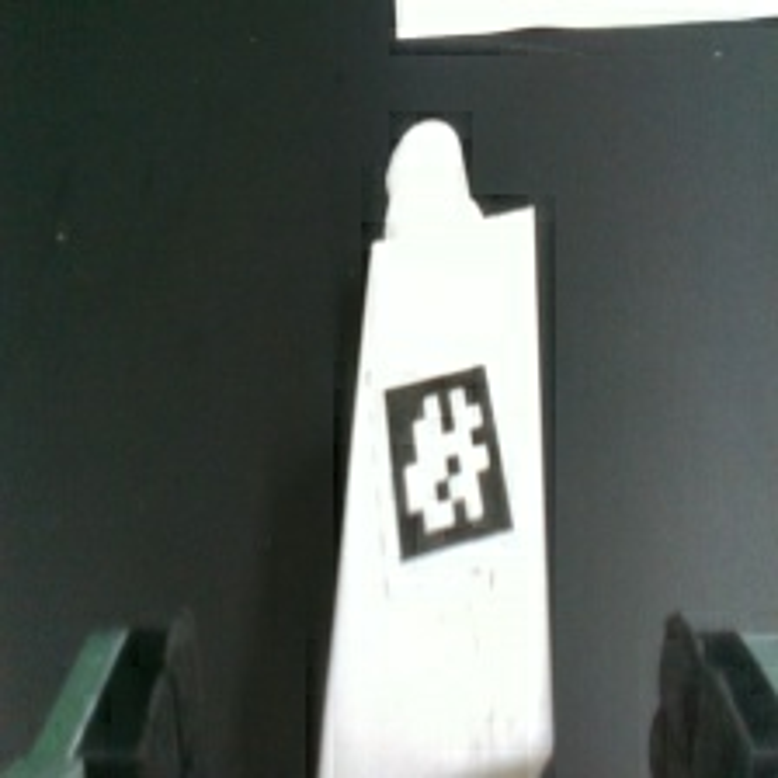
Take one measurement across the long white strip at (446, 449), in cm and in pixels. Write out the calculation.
Physical size ≈ 3.6 cm
Opposite edges: (352, 449), (540, 449)
Apparent size = 540 - 352 = 188 px
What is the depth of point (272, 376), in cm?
14.9
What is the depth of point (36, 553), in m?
0.13
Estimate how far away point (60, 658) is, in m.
0.12
